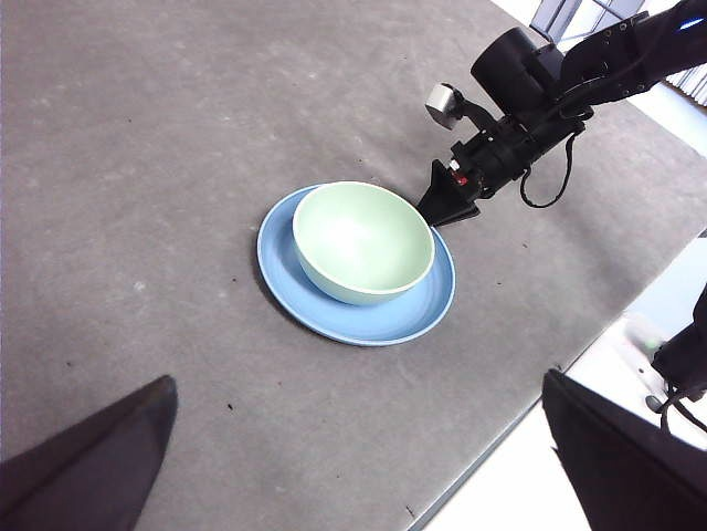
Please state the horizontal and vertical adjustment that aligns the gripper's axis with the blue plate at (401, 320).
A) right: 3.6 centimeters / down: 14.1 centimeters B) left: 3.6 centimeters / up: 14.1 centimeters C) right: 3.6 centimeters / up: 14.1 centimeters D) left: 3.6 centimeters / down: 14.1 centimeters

A

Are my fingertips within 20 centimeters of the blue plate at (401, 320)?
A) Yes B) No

B

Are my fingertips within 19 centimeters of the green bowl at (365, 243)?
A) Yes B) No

B

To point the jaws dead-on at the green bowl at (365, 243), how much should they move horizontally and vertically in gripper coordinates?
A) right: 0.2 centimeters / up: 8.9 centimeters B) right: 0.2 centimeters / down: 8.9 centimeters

B

